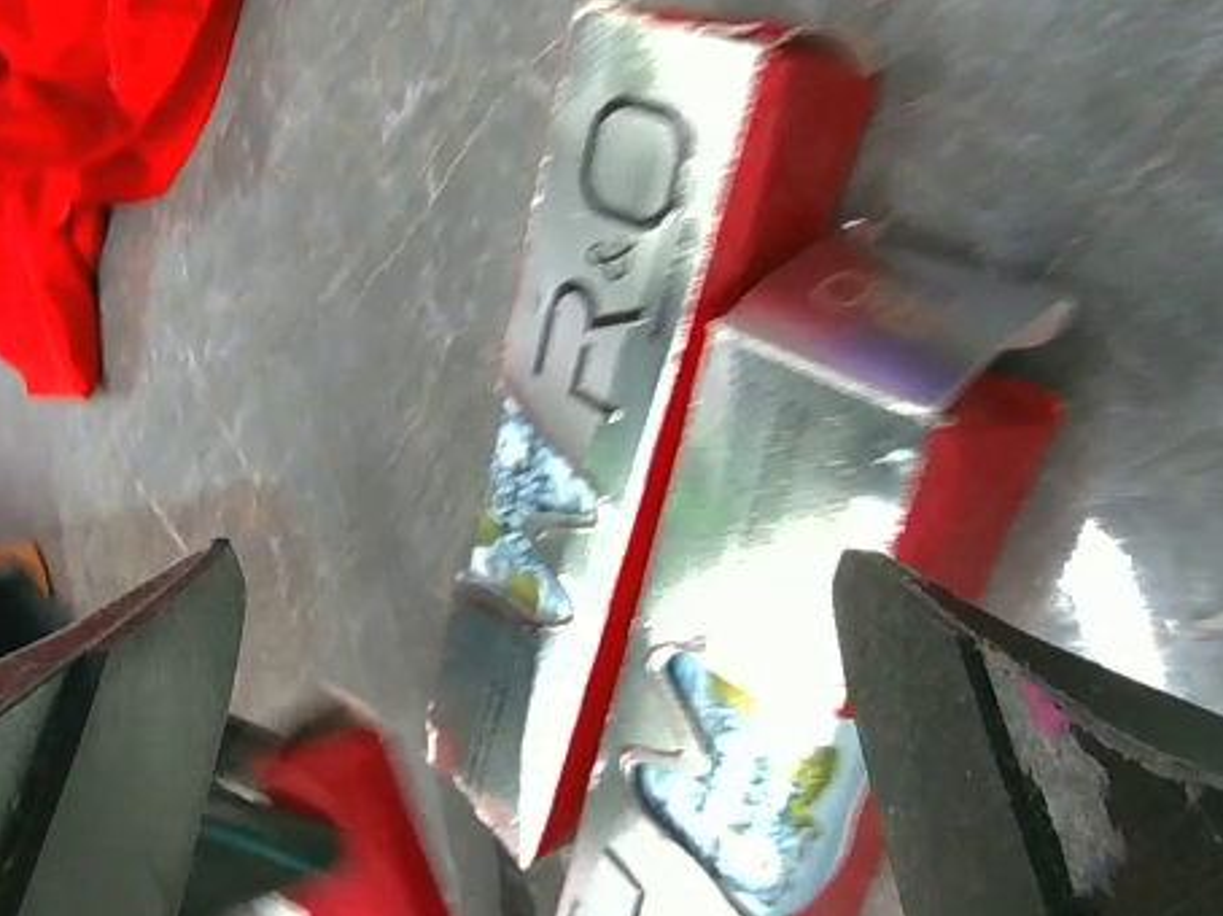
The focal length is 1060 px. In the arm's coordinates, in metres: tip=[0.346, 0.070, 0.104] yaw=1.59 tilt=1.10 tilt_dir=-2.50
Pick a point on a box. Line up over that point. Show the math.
Box: pixel (701, 136)
Spot straight below the gripper: (773, 534)
Error right in the picture ≈ -0.015 m
Error up in the picture ≈ 0.071 m
Picture right, in the arm's axes = (cos(yaw), sin(yaw)) = (cos(1.59), sin(1.59)) = (-0.019, 1.000)
Picture up, in the arm's axes = (-sin(yaw), cos(yaw)) = (-1.000, -0.019)
Move = error right × picture right + error up × picture up = -0.015 × (-0.019, 1.000) + 0.071 × (-1.000, -0.019) = (-0.071, -0.016) m
Target = tip + move = (0.346, 0.070) + (-0.071, -0.016) = (0.275, 0.054) m
Distance to move = √((-0.071)² + (-0.016)²) = 0.073 m
Already lined up (within 0.02 m)? 0.073 ≥ 0.02, so no
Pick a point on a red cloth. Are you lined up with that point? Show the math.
Red cloth: pixel (36, 6)
Spot straight below the gripper: (773, 534)
Error right in the picture ≈ -0.368 m
Error up in the picture ≈ 0.186 m
Picture right, in the arm's axes = (cos(yaw), sin(yaw)) = (cos(1.59), sin(1.59)) = (-0.019, 1.000)
Picture up, in the arm's axes = (-sin(yaw), cos(yaw)) = (-1.000, -0.019)
Move = error right × picture right + error up × picture up = -0.368 × (-0.019, 1.000) + 0.186 × (-1.000, -0.019) = (-0.179, -0.372) m
Target = tip + move = (0.346, 0.070) + (-0.179, -0.372) = (0.167, -0.302) m
Distance to move = √((-0.179)² + (-0.372)²) = 0.413 m
Lined up (within 0.02 m)? 0.413 ≥ 0.02, so no
